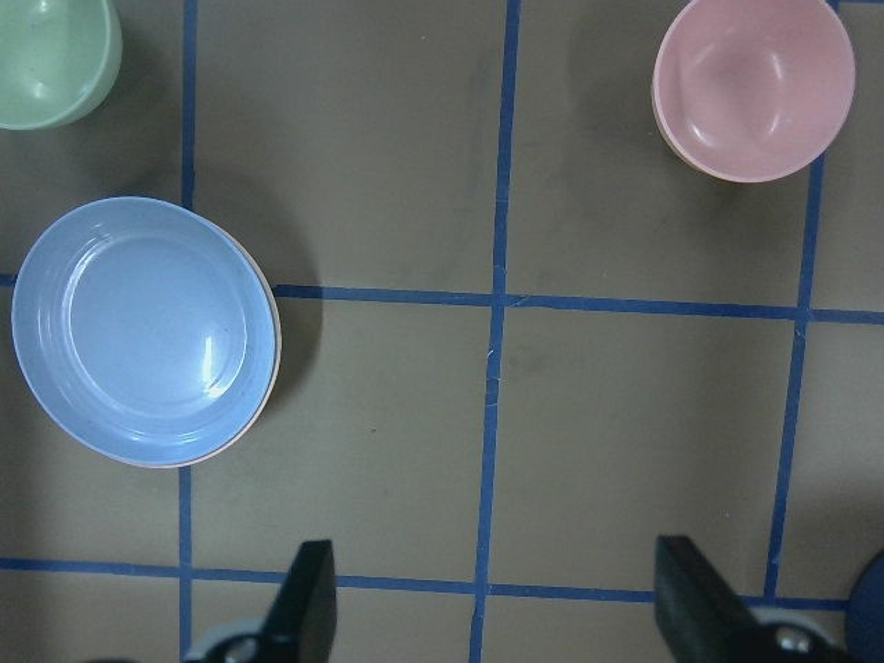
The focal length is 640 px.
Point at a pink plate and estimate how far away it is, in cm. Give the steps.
Pixel: (753, 75)
Endpoints: (652, 91), (852, 91)
Apparent size = 852 - 652 = 200 px
Real size: about 13.5 cm
Depth = focal length * real size / apparent size = 640 * 13.5 / 200 = 43.2 cm
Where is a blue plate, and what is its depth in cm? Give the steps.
Pixel: (145, 318)
Endpoints: (21, 270), (269, 394)
Apparent size = sqrt((269 - 21)^2 + (394 - 270)^2) = 277 px
Real size: about 20.4 cm
Depth = focal length * real size / apparent size = 640 * 20.4 / 277 = 47.1 cm
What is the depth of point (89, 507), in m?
0.534
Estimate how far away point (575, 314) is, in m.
0.508
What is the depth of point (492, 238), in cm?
50.3
